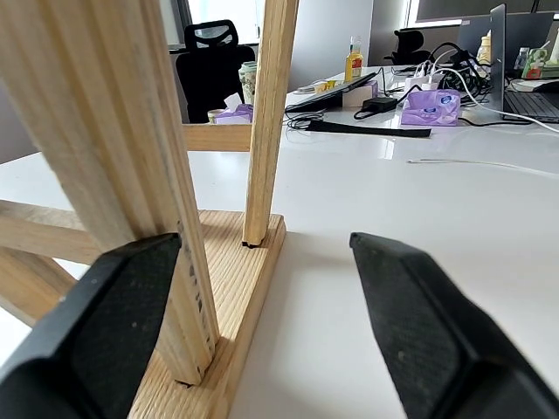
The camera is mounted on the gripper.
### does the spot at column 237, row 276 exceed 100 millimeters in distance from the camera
Yes

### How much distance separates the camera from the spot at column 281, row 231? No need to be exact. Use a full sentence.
The camera is separated from the spot at column 281, row 231 by 293 millimeters.

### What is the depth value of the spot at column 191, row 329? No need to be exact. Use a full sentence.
The range from the camera to the spot at column 191, row 329 is 130 millimeters.

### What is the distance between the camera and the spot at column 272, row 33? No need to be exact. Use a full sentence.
The depth at the spot at column 272, row 33 is 163 millimeters.

